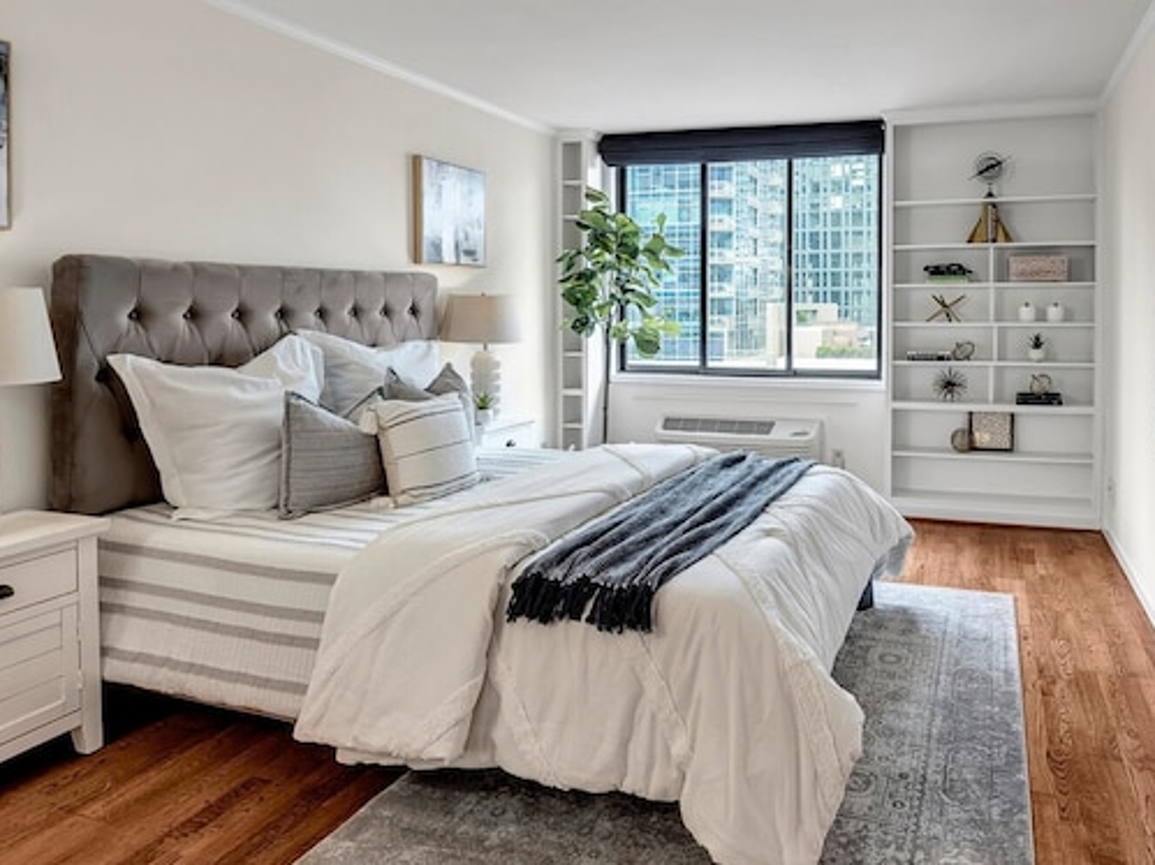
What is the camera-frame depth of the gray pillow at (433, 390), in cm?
417.6
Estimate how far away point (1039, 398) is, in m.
5.996
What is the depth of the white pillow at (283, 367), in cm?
366.4
